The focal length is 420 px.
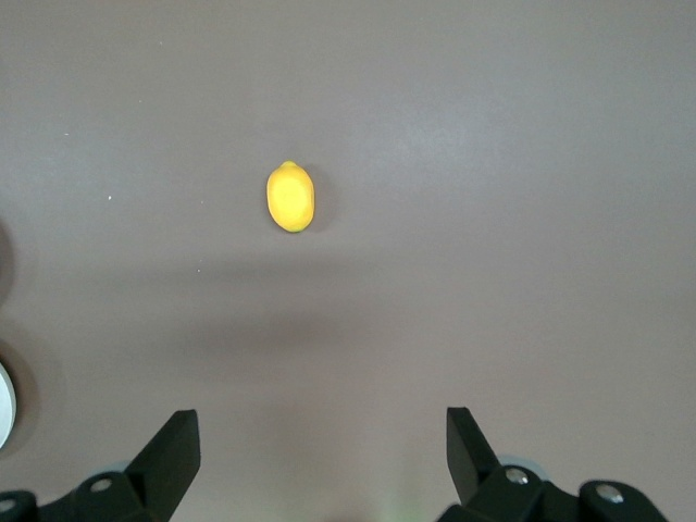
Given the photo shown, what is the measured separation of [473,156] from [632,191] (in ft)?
0.734

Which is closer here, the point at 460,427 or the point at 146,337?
the point at 460,427

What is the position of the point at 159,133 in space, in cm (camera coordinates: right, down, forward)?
(-26.4, -17.9, 57.6)

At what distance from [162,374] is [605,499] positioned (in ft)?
2.144

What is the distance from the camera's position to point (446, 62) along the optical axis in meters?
0.550

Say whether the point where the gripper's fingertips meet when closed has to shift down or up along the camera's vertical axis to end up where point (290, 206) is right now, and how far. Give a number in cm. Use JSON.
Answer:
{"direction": "up", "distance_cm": 13.2}

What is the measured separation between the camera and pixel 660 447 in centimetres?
63.2

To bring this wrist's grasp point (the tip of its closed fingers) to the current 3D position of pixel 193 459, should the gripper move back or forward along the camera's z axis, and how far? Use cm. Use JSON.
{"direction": "back", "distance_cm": 2.0}

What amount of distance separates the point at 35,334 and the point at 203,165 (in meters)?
0.370

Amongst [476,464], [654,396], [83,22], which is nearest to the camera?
[476,464]

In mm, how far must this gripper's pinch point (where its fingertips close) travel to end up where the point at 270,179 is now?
427

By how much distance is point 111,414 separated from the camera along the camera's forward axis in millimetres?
651

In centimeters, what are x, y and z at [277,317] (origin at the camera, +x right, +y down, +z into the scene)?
(-10.7, 7.9, 61.6)

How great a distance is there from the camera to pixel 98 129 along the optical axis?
57.8 centimetres

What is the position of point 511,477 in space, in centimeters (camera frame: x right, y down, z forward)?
(4.0, 5.3, 10.3)

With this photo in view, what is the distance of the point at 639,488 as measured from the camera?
64.5cm

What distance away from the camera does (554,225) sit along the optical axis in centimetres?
58.1

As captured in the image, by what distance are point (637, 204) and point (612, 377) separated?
25.3cm

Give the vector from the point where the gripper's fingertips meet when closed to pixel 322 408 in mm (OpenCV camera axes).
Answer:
(-32, 162, 474)

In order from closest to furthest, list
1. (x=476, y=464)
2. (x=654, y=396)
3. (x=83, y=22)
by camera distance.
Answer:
1. (x=476, y=464)
2. (x=83, y=22)
3. (x=654, y=396)

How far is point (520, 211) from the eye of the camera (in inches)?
22.81

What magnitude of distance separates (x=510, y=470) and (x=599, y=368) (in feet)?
2.004

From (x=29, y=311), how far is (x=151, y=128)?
1.098 ft

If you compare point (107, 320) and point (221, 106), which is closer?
point (221, 106)

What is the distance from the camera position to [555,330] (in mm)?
606

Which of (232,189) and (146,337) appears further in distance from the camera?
(146,337)

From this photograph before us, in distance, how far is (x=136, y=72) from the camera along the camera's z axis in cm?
56.4
